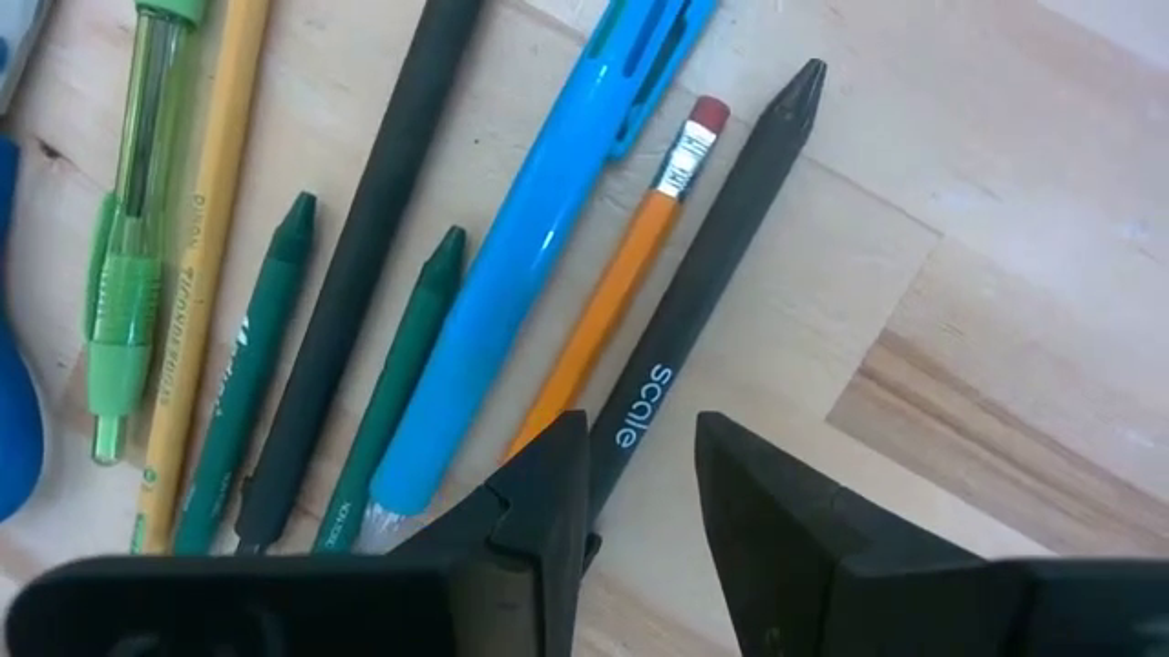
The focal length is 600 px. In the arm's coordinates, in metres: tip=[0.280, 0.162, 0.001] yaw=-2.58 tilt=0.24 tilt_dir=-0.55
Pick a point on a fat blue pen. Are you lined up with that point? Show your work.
Fat blue pen: at (530, 238)
Spot straight below the gripper: (644, 419)
Gap right in the picture ≈ -0.023 m
Gap up in the picture ≈ 0.035 m
Picture right, in the arm's axes = (cos(yaw), sin(yaw)) = (cos(-2.58), sin(-2.58)) = (-0.846, -0.533)
Picture up, in the arm's axes = (-sin(yaw), cos(yaw)) = (0.533, -0.846)
Move = gap right × picture right + gap up × picture up = -0.023 × (-0.846, -0.533) + 0.035 × (0.533, -0.846) = (0.038, -0.017) m
Goal = tip + move = (0.280, 0.162) + (0.038, -0.017) = (0.318, 0.145) m
Length of the move = √(0.038² + (-0.017)²) = 0.042 m
Lined up (within 0.02 m)? 0.042 ≥ 0.02, so no
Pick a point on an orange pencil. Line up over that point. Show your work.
Orange pencil: at (621, 274)
Spot straight below the gripper: (644, 419)
Gap right in the picture ≈ -0.006 m
Gap up in the picture ≈ 0.028 m
Picture right, in the arm's axes = (cos(yaw), sin(yaw)) = (cos(-2.58), sin(-2.58)) = (-0.846, -0.533)
Picture up, in the arm's axes = (-sin(yaw), cos(yaw)) = (0.533, -0.846)
Move = gap right × picture right + gap up × picture up = -0.006 × (-0.846, -0.533) + 0.028 × (0.533, -0.846) = (0.020, -0.020) m
Goal = tip + move = (0.280, 0.162) + (0.020, -0.020) = (0.300, 0.142) m
Length of the move = √(0.020² + (-0.020)²) = 0.028 m
Lined up to begin with (within 0.02 m)? 0.028 ≥ 0.02, so no
